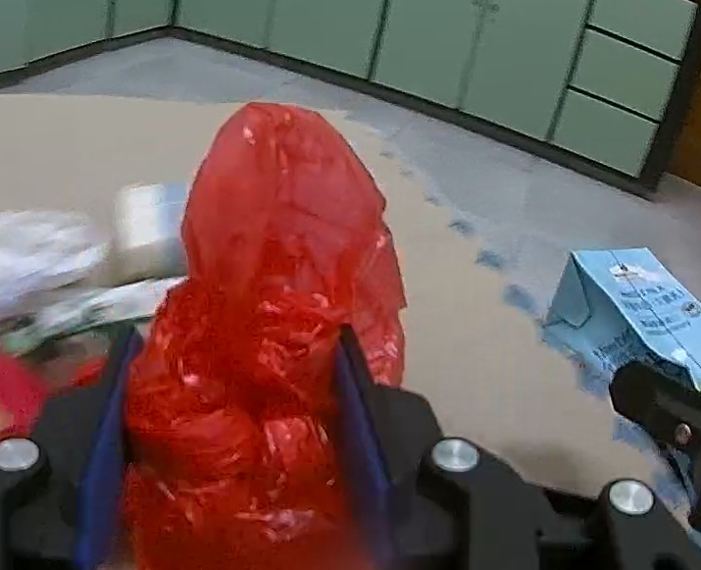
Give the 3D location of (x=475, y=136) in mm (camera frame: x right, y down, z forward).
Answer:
(481, -537, 2187)

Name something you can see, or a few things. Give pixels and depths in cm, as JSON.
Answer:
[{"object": "crumpled red plastic bag", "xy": [274, 339], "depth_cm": 10.8}]

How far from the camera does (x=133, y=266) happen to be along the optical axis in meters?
0.26

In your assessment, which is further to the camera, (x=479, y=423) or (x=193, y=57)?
(x=193, y=57)

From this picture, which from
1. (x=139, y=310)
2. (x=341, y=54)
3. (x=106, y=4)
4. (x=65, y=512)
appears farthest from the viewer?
(x=341, y=54)

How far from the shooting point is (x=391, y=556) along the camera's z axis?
7.4 centimetres

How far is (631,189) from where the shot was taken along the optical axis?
2.12m

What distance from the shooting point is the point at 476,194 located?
1756 millimetres

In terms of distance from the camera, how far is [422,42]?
2134 millimetres

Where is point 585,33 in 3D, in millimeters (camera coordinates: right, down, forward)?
(874, -846, 1911)

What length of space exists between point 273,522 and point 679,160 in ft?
9.74

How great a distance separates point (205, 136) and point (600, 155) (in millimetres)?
1999

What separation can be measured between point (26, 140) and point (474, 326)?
333 millimetres

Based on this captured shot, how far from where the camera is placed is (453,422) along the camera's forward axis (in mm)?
273

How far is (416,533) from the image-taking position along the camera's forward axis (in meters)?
0.07

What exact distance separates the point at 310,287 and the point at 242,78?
7.276 feet

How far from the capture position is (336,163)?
12.8 cm
